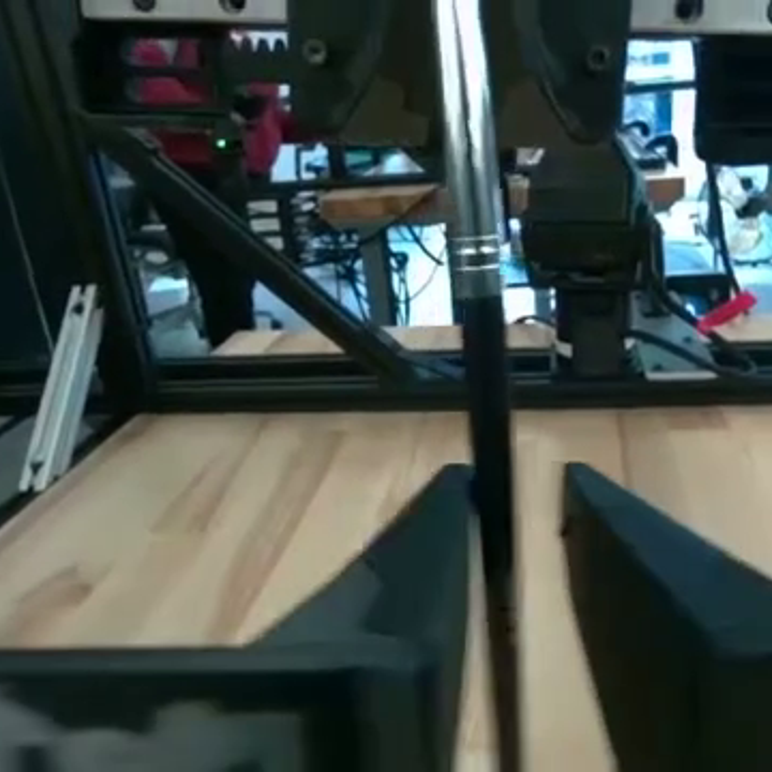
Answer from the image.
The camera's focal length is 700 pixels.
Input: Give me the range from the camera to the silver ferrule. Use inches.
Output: ~3.5 inches
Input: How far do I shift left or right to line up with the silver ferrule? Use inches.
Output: 0.3 inches left
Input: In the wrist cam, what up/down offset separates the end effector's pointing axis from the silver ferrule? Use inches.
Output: 1.7 inches up
